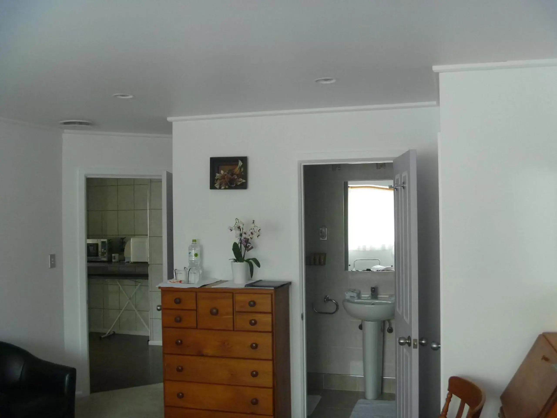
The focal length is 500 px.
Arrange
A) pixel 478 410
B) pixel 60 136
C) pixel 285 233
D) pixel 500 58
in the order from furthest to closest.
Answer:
pixel 60 136 > pixel 285 233 > pixel 500 58 > pixel 478 410

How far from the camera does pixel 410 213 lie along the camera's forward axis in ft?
9.42

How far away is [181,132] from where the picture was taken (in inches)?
150

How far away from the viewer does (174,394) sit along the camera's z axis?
337cm

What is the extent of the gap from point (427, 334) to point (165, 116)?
7.99 feet

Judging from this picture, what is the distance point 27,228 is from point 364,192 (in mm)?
2844

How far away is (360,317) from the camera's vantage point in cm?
423

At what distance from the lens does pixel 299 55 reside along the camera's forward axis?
7.60 feet

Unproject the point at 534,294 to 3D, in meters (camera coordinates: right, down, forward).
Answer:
(1.26, 0.42, 2.46)

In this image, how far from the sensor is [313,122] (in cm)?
356

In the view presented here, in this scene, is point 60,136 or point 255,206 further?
point 60,136

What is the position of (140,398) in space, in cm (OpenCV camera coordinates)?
(-120, 165, 434)

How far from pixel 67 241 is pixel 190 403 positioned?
189 cm

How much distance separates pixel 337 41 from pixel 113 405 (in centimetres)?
351

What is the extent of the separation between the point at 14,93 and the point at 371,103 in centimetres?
224

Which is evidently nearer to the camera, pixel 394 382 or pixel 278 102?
pixel 278 102

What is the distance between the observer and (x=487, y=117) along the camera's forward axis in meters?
2.54

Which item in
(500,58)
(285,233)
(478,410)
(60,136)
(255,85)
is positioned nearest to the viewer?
(478,410)

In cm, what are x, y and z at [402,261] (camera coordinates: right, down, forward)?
(78, 33, 315)

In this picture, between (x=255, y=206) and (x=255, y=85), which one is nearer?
(x=255, y=85)

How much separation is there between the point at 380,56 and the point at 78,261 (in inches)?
126

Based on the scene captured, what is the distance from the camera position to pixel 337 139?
3.51 m

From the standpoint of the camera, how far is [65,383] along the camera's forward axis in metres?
3.36
